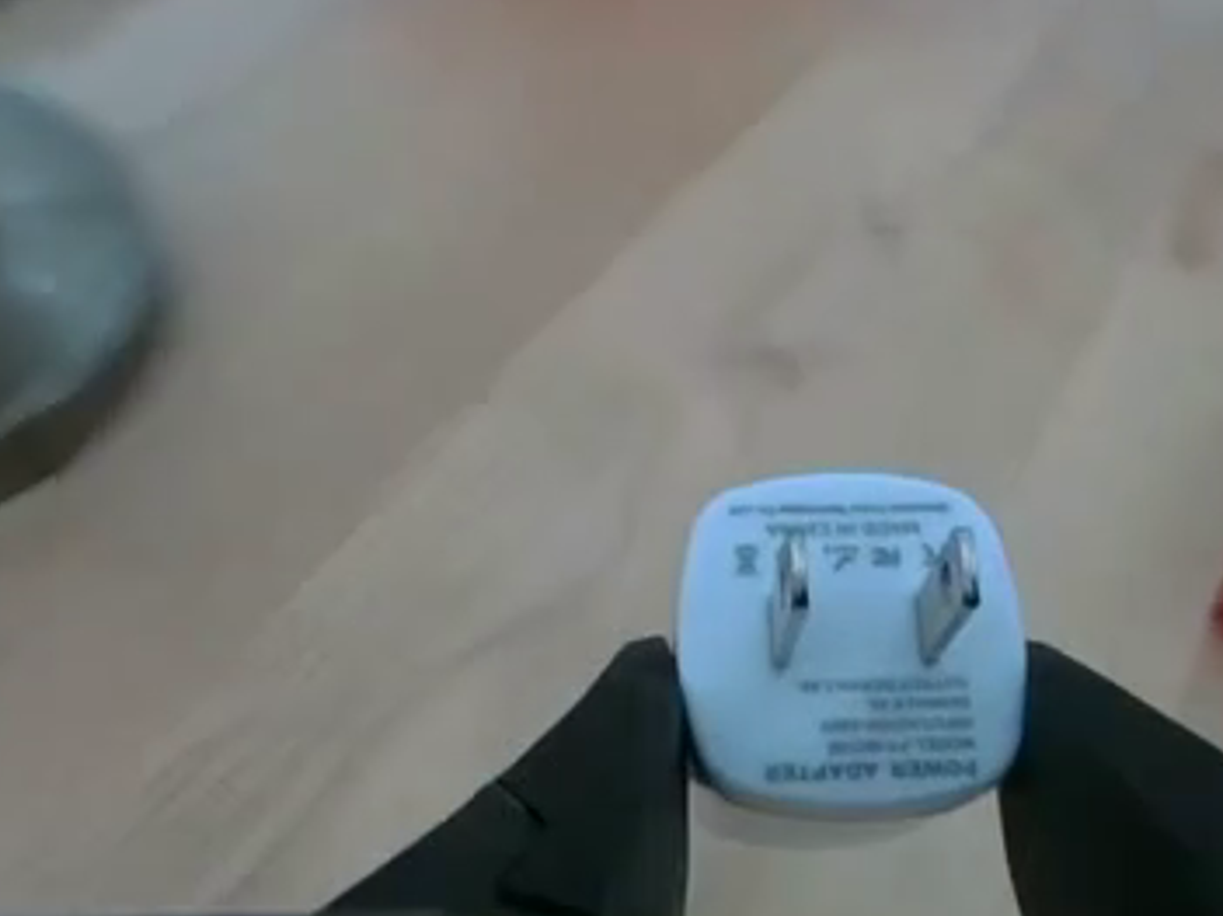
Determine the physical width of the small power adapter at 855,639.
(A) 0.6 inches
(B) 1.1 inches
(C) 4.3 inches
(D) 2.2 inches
B
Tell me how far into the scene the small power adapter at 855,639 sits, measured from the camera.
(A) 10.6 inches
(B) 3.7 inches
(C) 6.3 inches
B
